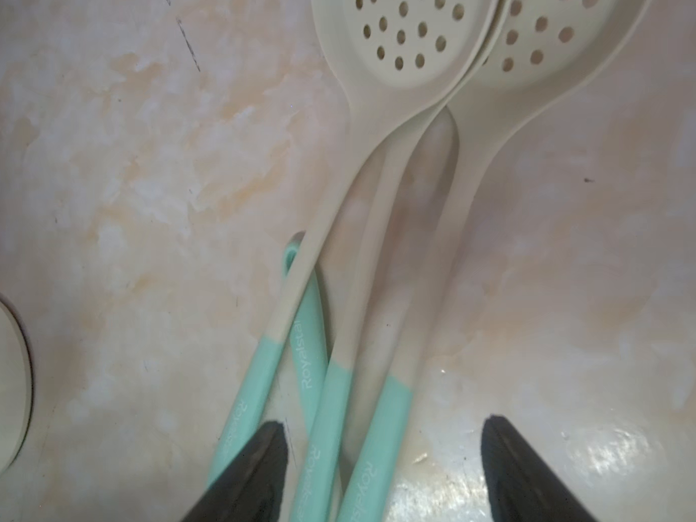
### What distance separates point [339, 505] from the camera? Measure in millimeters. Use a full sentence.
In camera coordinates, point [339, 505] has a depth of 170 mm.

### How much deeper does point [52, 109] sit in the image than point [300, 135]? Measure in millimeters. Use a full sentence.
From the viewpoint, point [52, 109] is farther than point [300, 135] by approximately 81 mm.

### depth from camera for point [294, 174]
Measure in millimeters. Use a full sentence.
The range from the camera to point [294, 174] is 204 mm.

